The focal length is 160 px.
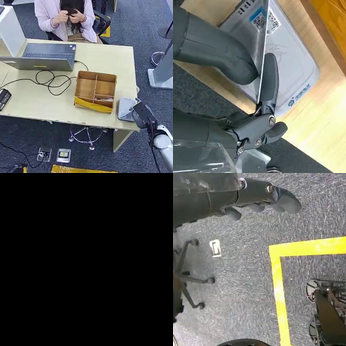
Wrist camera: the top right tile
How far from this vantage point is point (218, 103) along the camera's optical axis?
99.3 cm

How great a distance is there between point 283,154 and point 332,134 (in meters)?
1.223

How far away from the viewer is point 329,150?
305mm

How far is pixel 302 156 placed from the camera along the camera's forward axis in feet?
4.927

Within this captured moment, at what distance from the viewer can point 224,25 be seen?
143mm

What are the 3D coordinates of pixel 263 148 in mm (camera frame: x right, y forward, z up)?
(30, 1277, -515)

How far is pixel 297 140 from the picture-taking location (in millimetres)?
263

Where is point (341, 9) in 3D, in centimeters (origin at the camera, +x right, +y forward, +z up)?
(7.2, 13.8, 6.8)

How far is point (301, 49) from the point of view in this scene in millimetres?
168

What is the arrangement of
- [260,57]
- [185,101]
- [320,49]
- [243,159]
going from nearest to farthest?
1. [260,57]
2. [320,49]
3. [185,101]
4. [243,159]

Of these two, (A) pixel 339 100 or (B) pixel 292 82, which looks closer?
(B) pixel 292 82

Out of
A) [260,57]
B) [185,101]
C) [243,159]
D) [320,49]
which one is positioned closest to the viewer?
[260,57]

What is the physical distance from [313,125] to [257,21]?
19.3 cm

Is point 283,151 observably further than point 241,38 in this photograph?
Yes

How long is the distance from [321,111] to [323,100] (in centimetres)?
2.1

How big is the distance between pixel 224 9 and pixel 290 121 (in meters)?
0.176

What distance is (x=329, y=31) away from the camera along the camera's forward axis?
0.180m

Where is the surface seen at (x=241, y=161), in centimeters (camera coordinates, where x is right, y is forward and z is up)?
(-14.0, 118.5, -58.1)

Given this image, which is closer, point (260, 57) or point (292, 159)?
point (260, 57)

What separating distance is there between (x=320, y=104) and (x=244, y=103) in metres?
0.123

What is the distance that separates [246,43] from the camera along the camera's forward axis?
15.1cm

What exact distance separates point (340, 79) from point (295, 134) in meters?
0.111

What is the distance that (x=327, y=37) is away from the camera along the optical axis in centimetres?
19.5
